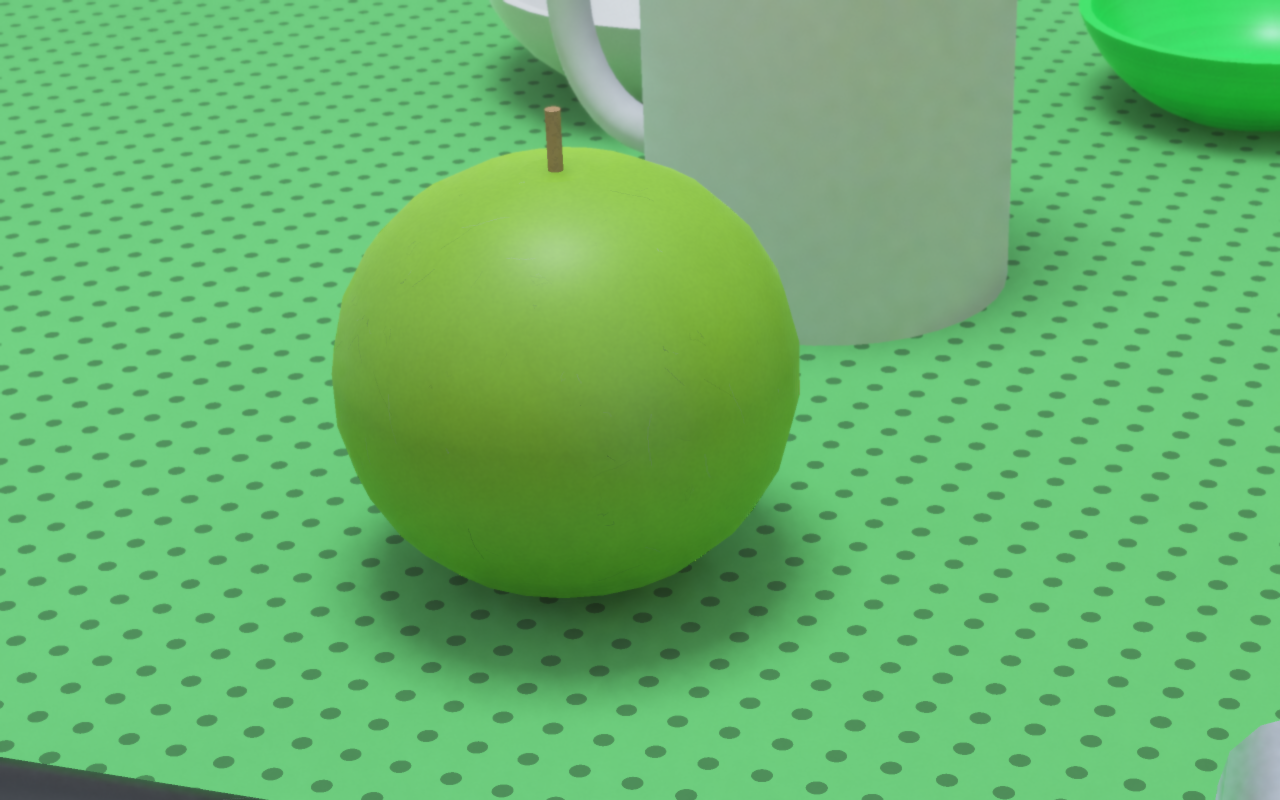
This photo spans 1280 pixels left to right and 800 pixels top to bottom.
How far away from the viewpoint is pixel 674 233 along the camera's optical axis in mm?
365

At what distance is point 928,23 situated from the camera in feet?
1.488

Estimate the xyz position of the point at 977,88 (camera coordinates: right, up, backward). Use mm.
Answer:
(67, 62, -468)

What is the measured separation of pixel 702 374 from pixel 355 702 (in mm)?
75

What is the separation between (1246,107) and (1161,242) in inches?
2.45

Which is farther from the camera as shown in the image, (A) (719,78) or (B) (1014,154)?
(B) (1014,154)

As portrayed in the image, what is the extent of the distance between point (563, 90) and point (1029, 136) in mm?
127

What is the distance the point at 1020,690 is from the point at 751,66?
0.148m

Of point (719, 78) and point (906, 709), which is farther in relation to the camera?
point (719, 78)

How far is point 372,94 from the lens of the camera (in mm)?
631

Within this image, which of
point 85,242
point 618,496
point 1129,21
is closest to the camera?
point 618,496

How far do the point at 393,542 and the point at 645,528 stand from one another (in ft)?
0.217

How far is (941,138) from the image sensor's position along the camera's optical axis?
0.466m

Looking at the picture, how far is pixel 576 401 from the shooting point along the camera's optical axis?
353mm

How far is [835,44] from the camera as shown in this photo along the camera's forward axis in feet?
1.480

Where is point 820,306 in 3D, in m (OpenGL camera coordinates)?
(0.037, 0.019, -0.476)

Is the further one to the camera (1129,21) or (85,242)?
(1129,21)

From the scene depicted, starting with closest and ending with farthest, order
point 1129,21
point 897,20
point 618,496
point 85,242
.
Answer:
point 618,496
point 897,20
point 85,242
point 1129,21

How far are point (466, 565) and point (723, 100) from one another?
0.131 m

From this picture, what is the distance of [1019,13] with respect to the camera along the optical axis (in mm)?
675

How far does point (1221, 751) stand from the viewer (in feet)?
1.145

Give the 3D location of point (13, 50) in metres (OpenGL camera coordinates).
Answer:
(-0.181, 0.101, -0.677)

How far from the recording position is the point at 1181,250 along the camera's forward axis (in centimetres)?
51.7
